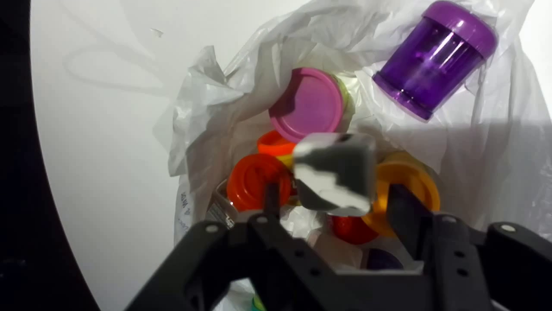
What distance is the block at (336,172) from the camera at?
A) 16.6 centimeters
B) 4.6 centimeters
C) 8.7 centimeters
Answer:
A
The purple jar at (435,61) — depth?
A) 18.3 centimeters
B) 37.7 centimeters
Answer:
A
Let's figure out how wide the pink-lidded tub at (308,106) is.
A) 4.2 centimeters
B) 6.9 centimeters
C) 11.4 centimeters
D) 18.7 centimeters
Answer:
A
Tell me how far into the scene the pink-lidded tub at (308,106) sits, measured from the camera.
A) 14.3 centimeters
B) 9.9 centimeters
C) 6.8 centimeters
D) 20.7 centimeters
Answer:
D
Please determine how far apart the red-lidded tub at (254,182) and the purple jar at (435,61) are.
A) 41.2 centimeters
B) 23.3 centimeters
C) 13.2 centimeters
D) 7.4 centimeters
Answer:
C
